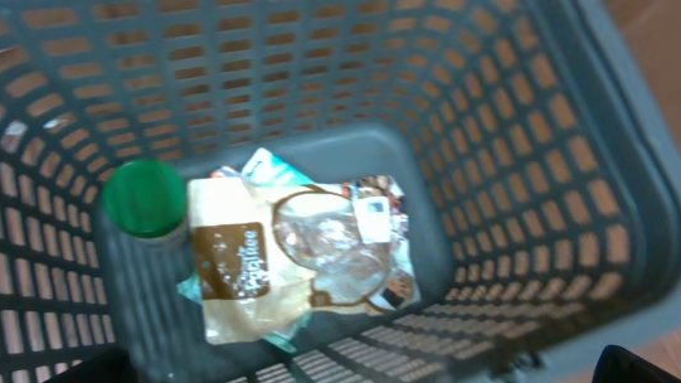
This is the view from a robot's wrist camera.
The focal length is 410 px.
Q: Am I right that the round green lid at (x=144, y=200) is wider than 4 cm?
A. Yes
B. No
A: A.
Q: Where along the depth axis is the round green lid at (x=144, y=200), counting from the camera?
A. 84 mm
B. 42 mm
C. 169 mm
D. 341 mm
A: D.
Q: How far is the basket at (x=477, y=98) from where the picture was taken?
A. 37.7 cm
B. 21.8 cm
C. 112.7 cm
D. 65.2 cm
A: A.
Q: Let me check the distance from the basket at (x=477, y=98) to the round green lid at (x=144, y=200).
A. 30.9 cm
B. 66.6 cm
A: A.
